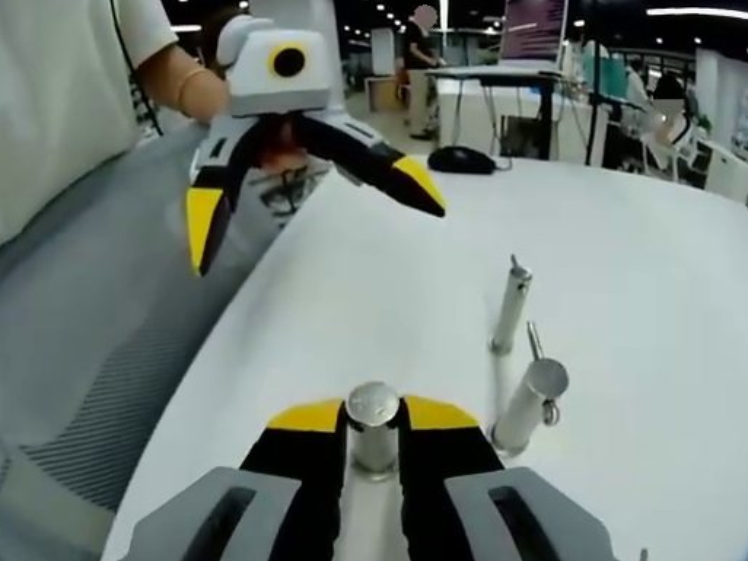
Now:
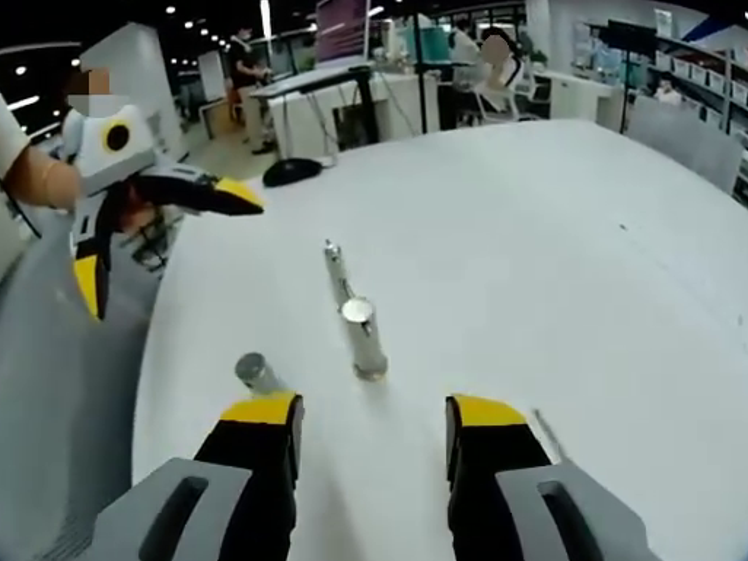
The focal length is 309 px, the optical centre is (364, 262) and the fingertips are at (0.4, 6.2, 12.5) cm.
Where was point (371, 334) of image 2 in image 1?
[553, 419]
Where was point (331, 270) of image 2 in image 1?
[509, 298]
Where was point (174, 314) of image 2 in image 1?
[288, 266]
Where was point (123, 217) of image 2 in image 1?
[266, 154]
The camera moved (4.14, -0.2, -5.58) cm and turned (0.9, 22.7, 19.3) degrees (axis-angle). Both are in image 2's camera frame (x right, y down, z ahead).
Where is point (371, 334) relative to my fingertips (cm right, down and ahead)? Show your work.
In image 1: (553, 419)
Lens distortion: too large to triangulate
Depth ≈ 17.8 cm
Right of the camera = (x - centre x) × depth / focal length = (371 - 364) × 17.8 / 309 = 0.4 cm
Down from the camera = (y - centre y) × depth / focal length = (334 - 262) × 17.8 / 309 = 4.1 cm
Offset = (right, down, depth) - fingertips = (0.4, 4.1, 17.8) - (0.4, 6.2, 12.5) = (0.0, -2.1, 5.3) cm
Between the fingers? no
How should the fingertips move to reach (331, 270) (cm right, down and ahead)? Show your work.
In image 1: (509, 298)
Lens distortion: too large to triangulate
Depth ≈ 23.7 cm
Right of the camera = (x - centre x) × depth / focal length = (331 - 364) × 23.7 / 309 = -2.5 cm
Down from the camera = (y - centre y) × depth / focal length = (270 - 262) × 23.7 / 309 = 0.6 cm
Offset = (right, down, depth) - fingertips = (-2.5, 0.6, 23.7) - (0.4, 6.2, 12.5) = (-2.9, -5.6, 11.2) cm
Between the fingers? no
